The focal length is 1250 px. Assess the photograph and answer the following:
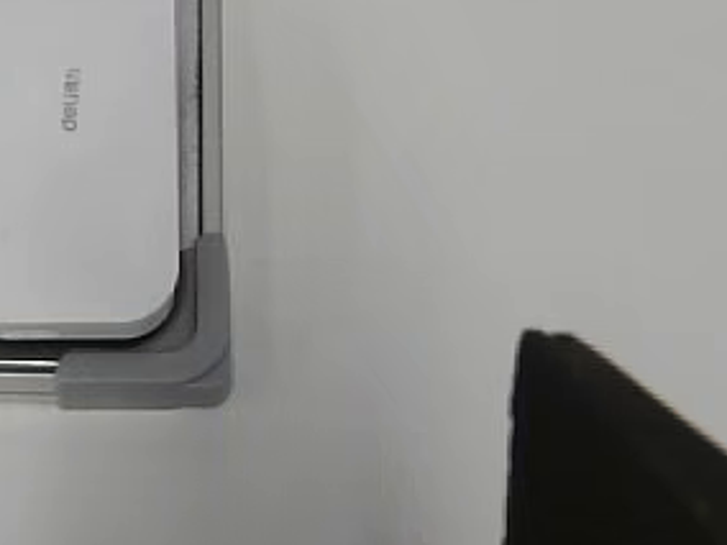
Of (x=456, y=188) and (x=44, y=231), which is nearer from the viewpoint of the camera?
(x=44, y=231)

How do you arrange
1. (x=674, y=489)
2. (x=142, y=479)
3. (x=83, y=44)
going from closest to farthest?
1. (x=674, y=489)
2. (x=142, y=479)
3. (x=83, y=44)

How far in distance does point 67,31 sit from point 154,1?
3.0 cm

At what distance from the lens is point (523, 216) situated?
39.8 centimetres

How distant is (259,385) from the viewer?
356 millimetres

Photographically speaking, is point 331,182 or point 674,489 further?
point 331,182

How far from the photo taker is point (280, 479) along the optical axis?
343mm

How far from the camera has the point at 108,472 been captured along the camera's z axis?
0.336 meters

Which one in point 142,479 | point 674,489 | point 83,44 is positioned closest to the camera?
point 674,489

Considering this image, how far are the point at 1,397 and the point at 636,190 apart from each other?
0.205 meters

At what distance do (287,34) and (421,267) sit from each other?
0.318ft

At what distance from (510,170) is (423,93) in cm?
3.9

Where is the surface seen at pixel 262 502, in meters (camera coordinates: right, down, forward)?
(-0.027, 0.061, 0.339)

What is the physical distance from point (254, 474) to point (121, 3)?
0.159 meters

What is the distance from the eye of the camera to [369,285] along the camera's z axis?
37.8 cm

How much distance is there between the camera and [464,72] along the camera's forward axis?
1.391ft

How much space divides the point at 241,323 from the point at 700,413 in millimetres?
130

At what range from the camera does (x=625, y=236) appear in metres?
0.400

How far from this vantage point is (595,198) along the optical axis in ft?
1.331

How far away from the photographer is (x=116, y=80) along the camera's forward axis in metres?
0.377

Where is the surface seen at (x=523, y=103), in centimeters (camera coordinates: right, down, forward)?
(5.2, -5.6, 42.1)

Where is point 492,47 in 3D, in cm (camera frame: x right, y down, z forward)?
(4.4, -7.6, 43.1)
